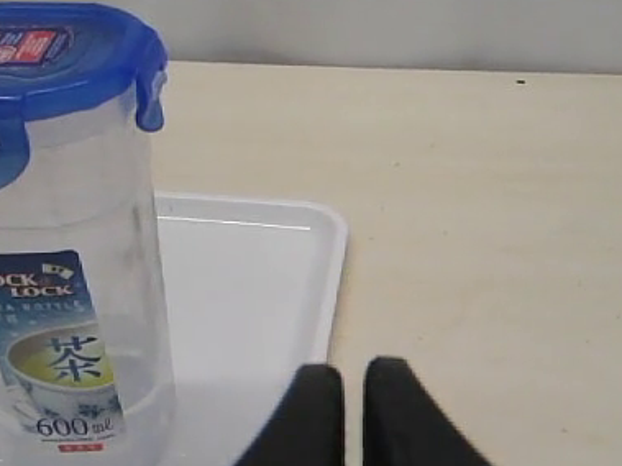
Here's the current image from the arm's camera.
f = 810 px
1. 1 m — is the point at x=545, y=59 closer than that to the camera? Format: JSON
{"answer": true}
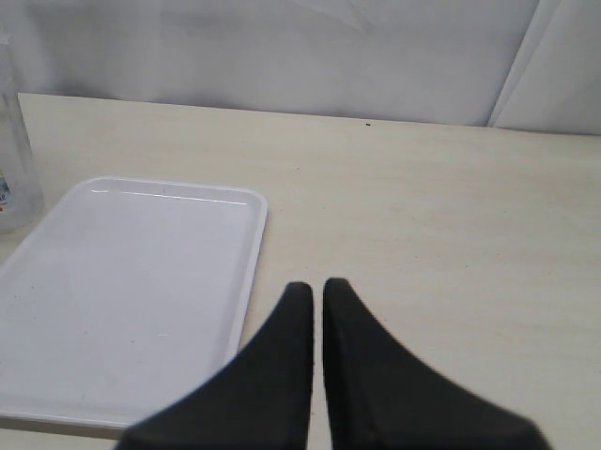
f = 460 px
2. 0.1 m — is the point at x=448, y=426 closer than that to the camera? Format: JSON
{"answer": true}
